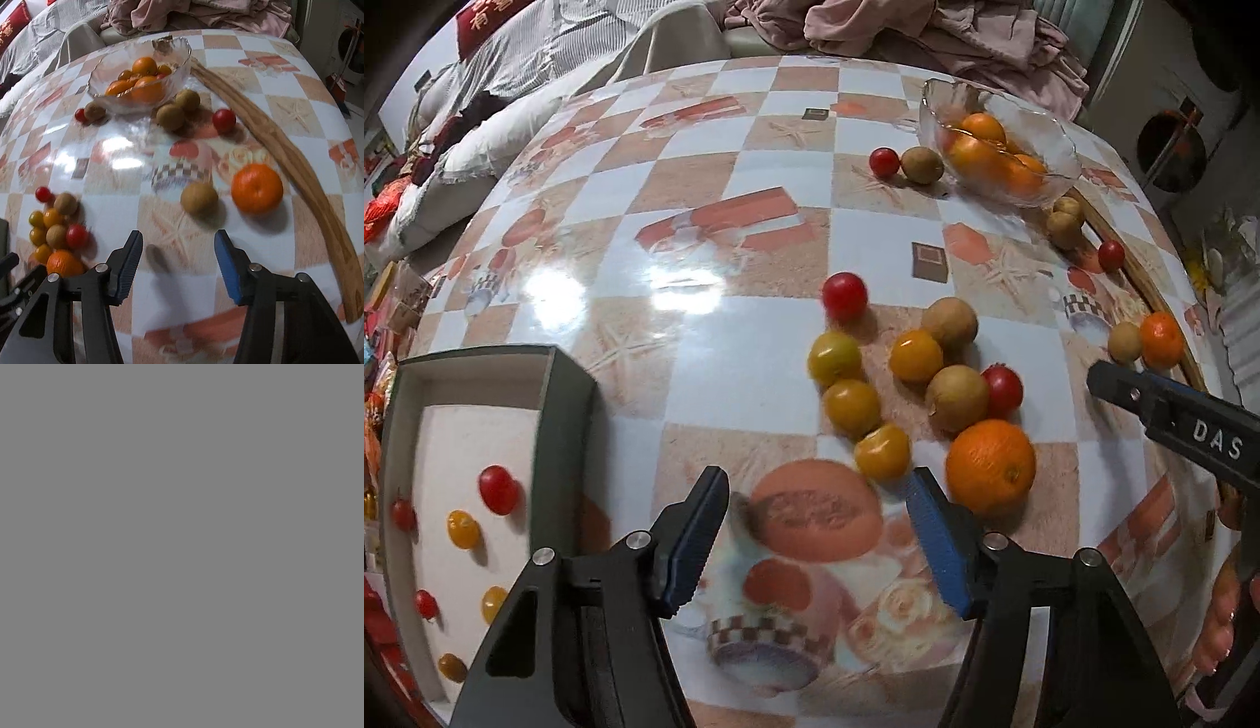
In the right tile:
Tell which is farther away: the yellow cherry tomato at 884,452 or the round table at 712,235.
the round table
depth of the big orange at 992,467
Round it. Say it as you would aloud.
four inches
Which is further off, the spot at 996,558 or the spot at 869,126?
the spot at 869,126
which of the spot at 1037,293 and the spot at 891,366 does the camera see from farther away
the spot at 1037,293
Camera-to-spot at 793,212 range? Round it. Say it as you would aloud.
seven inches
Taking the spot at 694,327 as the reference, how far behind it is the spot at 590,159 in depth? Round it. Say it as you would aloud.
two inches
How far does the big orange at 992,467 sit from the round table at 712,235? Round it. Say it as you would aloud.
seven inches
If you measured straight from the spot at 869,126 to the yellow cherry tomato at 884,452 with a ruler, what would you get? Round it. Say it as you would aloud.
ten inches
